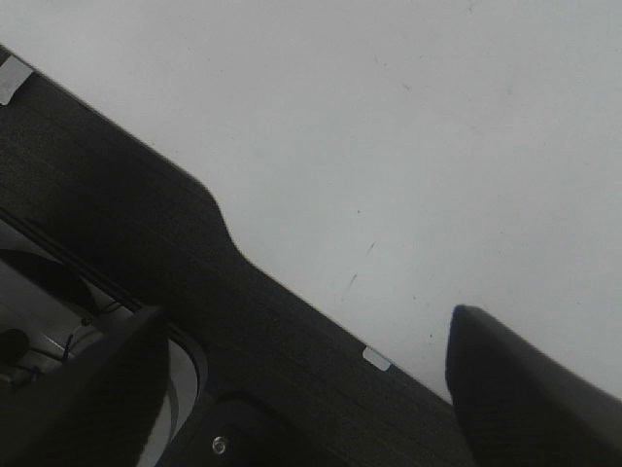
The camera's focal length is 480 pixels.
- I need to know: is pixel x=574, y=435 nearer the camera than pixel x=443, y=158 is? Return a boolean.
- true
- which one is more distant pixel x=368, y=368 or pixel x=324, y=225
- pixel x=368, y=368
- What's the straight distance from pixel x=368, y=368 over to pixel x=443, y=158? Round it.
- approx. 78 centimetres
